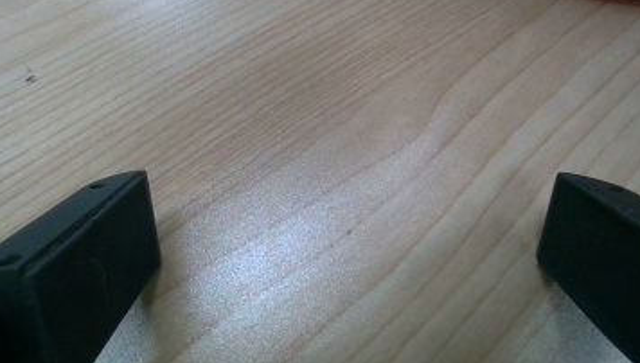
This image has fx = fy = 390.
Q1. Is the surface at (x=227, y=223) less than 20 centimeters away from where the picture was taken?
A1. Yes

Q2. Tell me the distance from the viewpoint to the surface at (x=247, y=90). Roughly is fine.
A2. 12 centimeters

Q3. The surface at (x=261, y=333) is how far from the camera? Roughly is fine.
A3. 9 centimeters

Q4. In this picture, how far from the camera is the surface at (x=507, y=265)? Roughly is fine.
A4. 10 centimeters

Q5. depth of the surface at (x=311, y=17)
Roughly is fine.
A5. 13 centimeters

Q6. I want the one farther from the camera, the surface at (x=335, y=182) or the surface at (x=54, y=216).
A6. The surface at (x=335, y=182)

